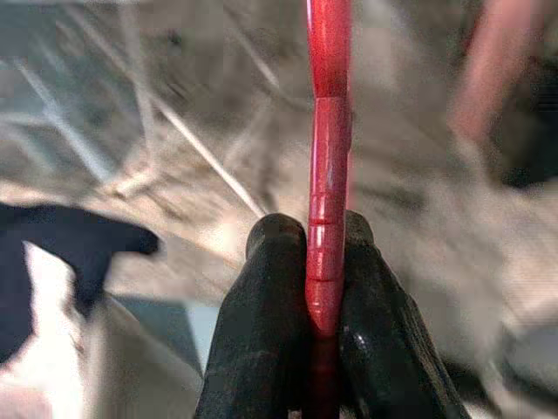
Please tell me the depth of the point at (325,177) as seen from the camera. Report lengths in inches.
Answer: about 2.4 in
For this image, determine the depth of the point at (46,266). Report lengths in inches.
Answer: about 10.9 in
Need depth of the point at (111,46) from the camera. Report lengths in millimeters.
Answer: about 704 mm
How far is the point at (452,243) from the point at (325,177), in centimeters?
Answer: about 88.0 cm
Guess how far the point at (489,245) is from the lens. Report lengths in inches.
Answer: about 32.6 in
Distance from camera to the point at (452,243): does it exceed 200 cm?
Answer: no
